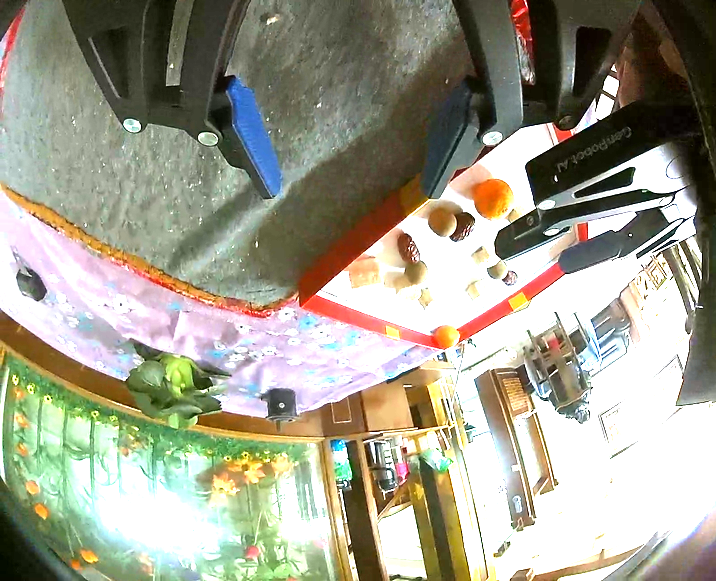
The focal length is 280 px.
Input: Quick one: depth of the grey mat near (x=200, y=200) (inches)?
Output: 7.1 inches
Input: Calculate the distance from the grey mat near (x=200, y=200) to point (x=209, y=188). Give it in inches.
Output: 0.5 inches
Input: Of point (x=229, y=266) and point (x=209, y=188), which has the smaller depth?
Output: Point (x=209, y=188)
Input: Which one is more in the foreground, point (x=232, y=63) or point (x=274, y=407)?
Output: Point (x=232, y=63)
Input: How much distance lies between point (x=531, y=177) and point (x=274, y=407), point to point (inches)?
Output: 21.4 inches
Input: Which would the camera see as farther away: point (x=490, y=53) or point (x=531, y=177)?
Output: Point (x=531, y=177)
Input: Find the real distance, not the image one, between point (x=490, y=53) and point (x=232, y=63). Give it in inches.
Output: 5.5 inches
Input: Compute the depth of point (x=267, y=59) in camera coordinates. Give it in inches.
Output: 4.7 inches
